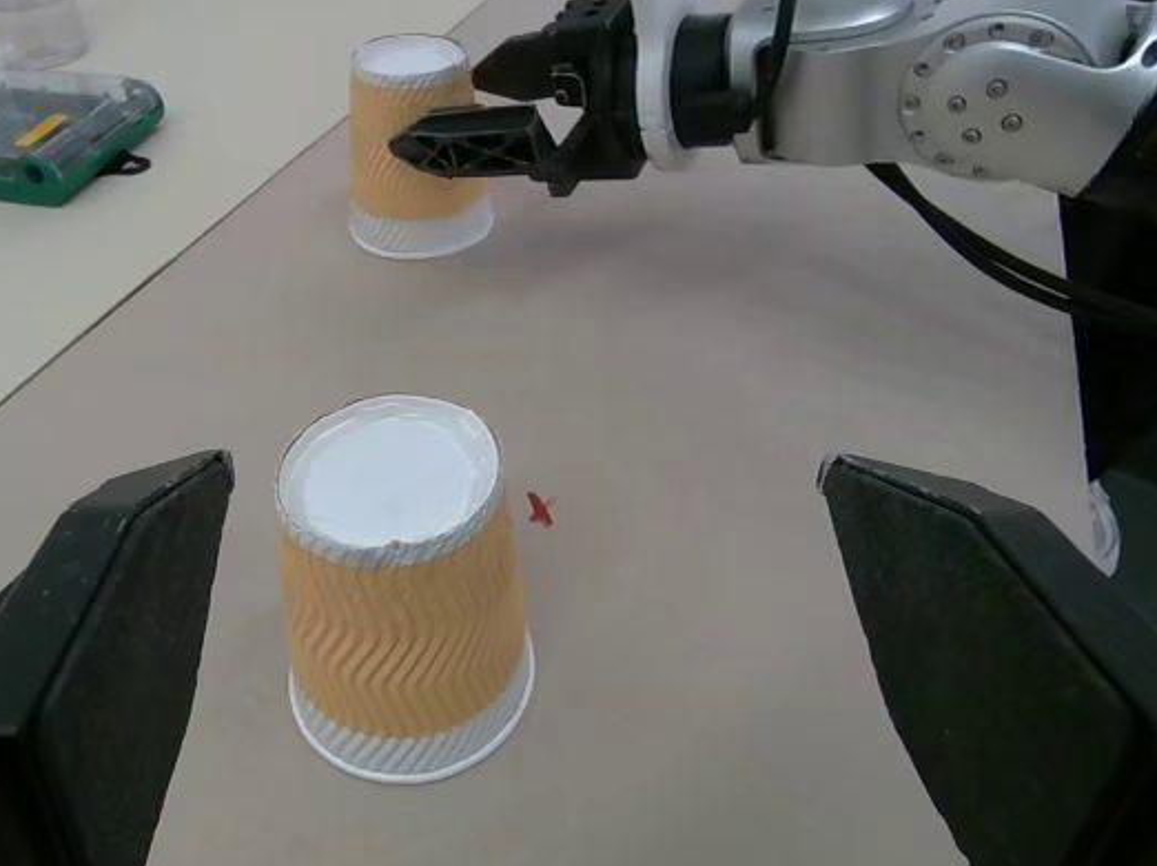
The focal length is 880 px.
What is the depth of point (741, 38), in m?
0.309
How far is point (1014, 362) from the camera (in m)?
0.333
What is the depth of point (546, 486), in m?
0.297
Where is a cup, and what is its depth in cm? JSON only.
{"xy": [402, 590], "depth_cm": 18.6}
